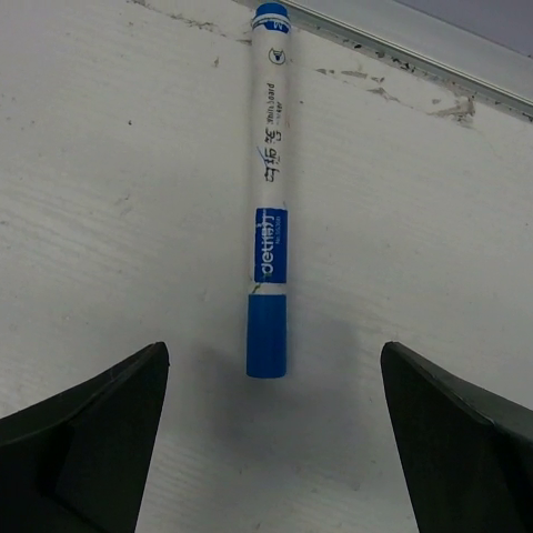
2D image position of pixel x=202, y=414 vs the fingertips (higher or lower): Lower.
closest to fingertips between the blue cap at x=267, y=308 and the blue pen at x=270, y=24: The blue cap.
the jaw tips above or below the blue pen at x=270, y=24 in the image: Below.
